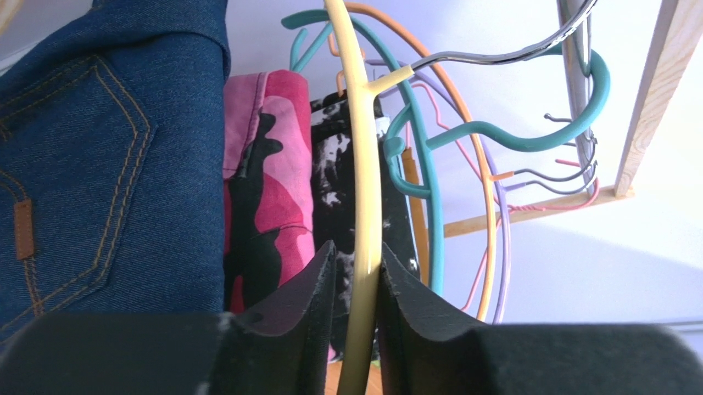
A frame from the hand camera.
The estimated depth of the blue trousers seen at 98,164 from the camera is 0.18 m.
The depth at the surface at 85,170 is 0.18 m.
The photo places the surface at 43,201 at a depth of 0.18 m.
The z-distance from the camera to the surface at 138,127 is 0.18 m.
